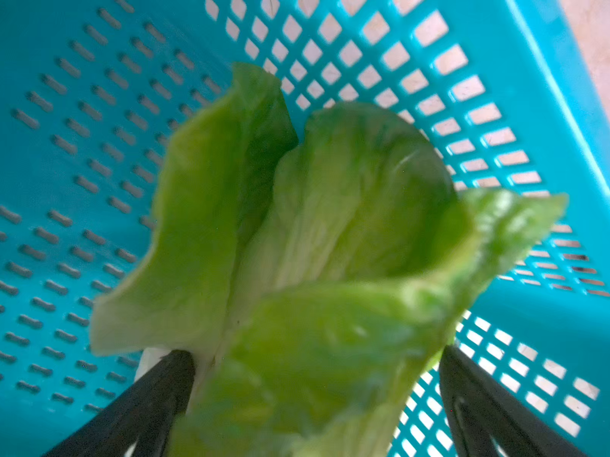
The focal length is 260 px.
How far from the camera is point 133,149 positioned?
0.124 m

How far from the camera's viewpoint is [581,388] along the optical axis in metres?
0.139

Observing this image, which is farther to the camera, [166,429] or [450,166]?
[450,166]

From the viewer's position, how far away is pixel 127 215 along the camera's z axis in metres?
0.129

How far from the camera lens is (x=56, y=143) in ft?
0.377

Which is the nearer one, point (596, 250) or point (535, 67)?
point (535, 67)

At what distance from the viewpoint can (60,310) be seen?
127 millimetres

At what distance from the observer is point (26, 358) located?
0.126 meters

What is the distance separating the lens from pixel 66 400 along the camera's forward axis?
0.135 metres

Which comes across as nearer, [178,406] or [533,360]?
[178,406]

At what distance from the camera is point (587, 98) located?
0.069 metres

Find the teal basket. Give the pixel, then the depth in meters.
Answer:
(561, 118), 0.072 meters

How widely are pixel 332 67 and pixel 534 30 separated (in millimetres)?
66

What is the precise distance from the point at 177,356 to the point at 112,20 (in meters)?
0.135

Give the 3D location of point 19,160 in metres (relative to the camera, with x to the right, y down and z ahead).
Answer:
(-0.122, -0.027, 0.112)

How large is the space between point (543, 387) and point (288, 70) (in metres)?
0.218

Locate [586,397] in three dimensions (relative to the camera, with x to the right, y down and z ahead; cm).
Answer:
(15.1, 8.5, 13.5)

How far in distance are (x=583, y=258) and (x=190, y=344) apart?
0.588 ft
